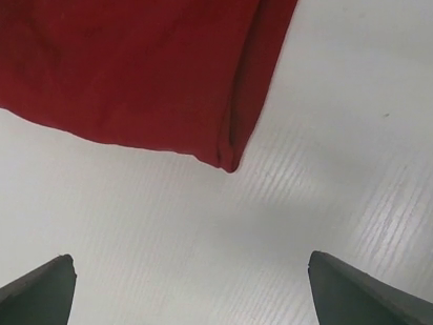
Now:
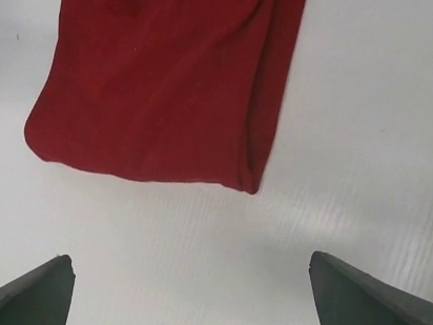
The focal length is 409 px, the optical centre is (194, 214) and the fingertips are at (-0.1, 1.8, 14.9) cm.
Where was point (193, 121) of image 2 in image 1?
[170, 79]
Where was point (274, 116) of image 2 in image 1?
[264, 86]
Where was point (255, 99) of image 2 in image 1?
[245, 61]
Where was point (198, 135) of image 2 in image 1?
[173, 96]
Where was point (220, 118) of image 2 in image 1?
[201, 79]
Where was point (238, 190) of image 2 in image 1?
[215, 166]
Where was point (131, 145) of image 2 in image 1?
[94, 100]
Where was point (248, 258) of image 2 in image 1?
[219, 240]
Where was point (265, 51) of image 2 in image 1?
[263, 1]
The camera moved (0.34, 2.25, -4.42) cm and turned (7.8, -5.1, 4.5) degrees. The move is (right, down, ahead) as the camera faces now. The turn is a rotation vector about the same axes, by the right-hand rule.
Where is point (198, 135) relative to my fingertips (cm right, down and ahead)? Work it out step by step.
Match in image 1: (173, 96)
Lens distortion: small
With the camera's turn undone = (173, 96) rotated by (-7.8, 5.1, -4.5) degrees = (203, 155)
Parallax in y = 155 - 135 = 20 px
Pixels from centre = 155 - 214 = -59 px
Depth = (focal length · move down - pixels from centre · move ahead) / parallax = (409 · 2.25 - (-59) · (-4.42)) / 20 = (920.25 - 260.78) / 20 = 659.47 / 20 = 33.0 cm
Right of the camera = (x - centre x) · depth / focal length = (198 - 194) · 33.0 / 409 = 0.3 cm
Down from the camera = (y - centre y) · depth / focal length = (135 - 214) · 33.0 / 409 = -6.4 cm
From the fingertips = (right, down, depth) - fingertips = (0.3, -6.4, 33.0) - (-0.1, 1.8, 14.9) = (0.4, -8.2, 18.1) cm
Would closing now pinch that exact spot? no
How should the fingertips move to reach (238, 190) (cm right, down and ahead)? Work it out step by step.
Match in image 1: (215, 166)
Lens distortion: small
With the camera's turn undone = (215, 166) rotated by (-7.8, 5.1, -4.5) degrees = (250, 219)
Parallax in y = 219 - 190 = 29 px
Pixels from centre = 219 - 214 = 5 px
Depth = (focal length · move down - pixels from centre · move ahead) / parallax = (409 · 2.25 - 5 · (-4.42)) / 29 = (920.25 - (-22.1)) / 29 = 942.35 / 29 = 32.5 cm
Right of the camera = (x - centre x) · depth / focal length = (238 - 194) · 32.5 / 409 = 3.5 cm
Down from the camera = (y - centre y) · depth / focal length = (190 - 214) · 32.5 / 409 = -1.9 cm
From the fingertips = (right, down, depth) - fingertips = (3.5, -1.9, 32.5) - (-0.1, 1.8, 14.9) = (3.6, -3.7, 17.6) cm
Would closing now pinch that exact spot? no
